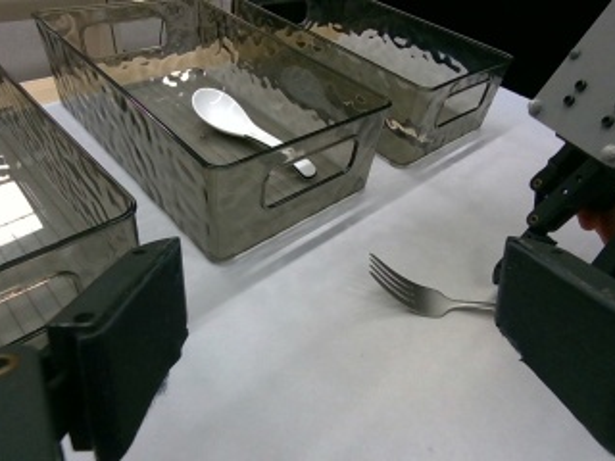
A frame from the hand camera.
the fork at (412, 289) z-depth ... 26.7 cm
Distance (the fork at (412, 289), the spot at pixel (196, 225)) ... 14.2 cm
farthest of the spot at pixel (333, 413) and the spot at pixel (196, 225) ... the spot at pixel (196, 225)
